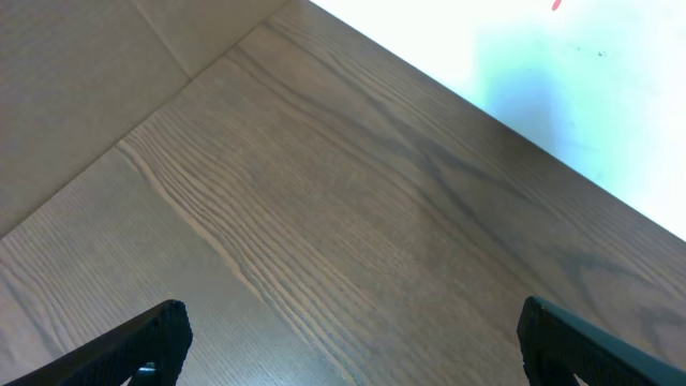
Q: What distance separates point x=317, y=270 from the camera? Answer in inches.
A: About 15.5in from the camera.
Q: Which one is more distant from the lens: point x=177, y=71 or point x=634, y=152?
A: Point x=177, y=71, it's more distant.
Q: Measure point x=366, y=99 to point x=443, y=34, straight line. Answer in inches.
A: Somewhere around 4.8in.
Q: Is the camera more than 11in away from point x=366, y=99? Write 1 for yes and 0 for no.
A: 1
Q: Compute the depth of point x=492, y=224 in camera coordinates. Answer in inches.
A: Roughly 15.7in from the viewpoint.
Q: Say the depth of point x=443, y=34. Answer in inches.
A: I'd say 16.2in.
Q: From the camera, how far is point x=495, y=87? Answer in inches.
A: The camera is 16.2in from point x=495, y=87.
